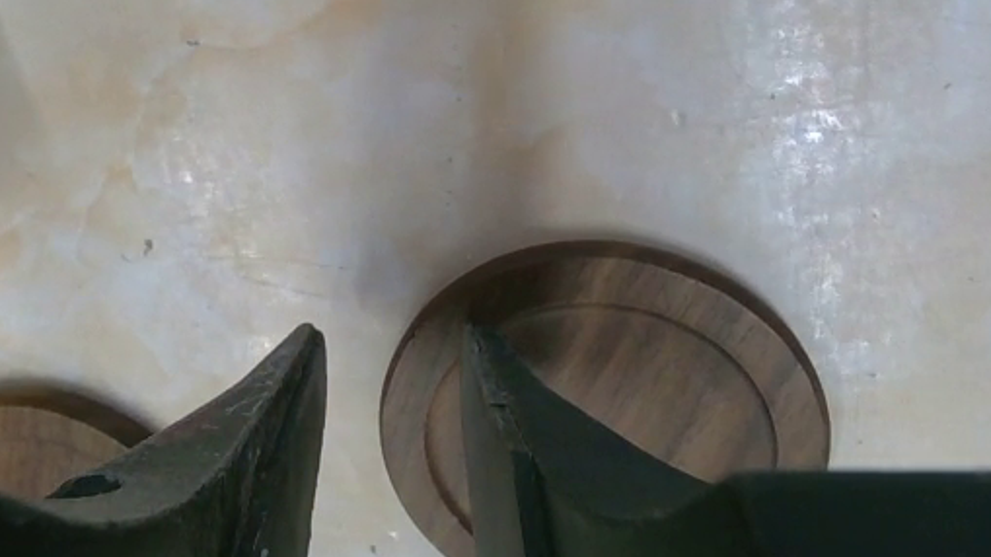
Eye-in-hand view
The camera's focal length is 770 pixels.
Please say whether the dark brown round wooden coaster at column 649, row 380 lies to the right of the robot's hand.
A. Yes
B. No
-> A
